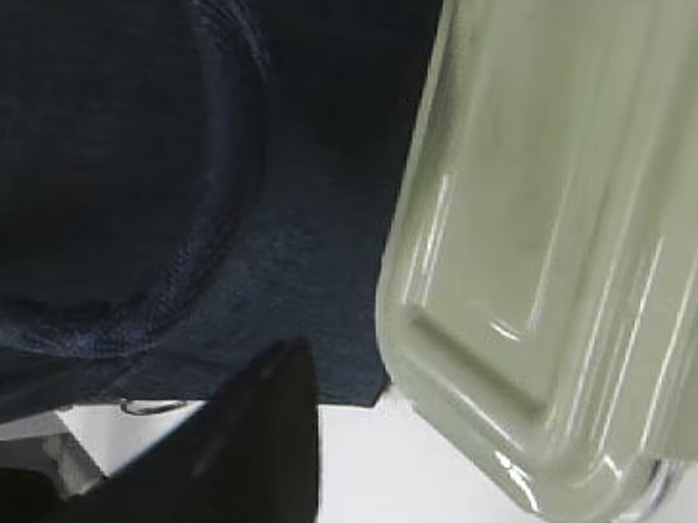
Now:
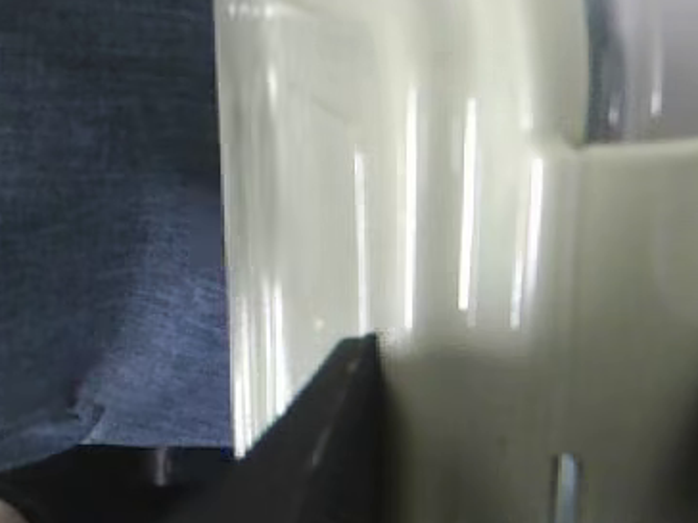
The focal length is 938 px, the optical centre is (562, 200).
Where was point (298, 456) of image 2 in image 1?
on the gripper
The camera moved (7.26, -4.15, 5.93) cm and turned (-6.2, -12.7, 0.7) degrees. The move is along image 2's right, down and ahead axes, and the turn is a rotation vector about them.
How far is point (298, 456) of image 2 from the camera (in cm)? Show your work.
In image 1: it moves with the camera, so can't triangulate
Estimated depth ~ 8.7 cm
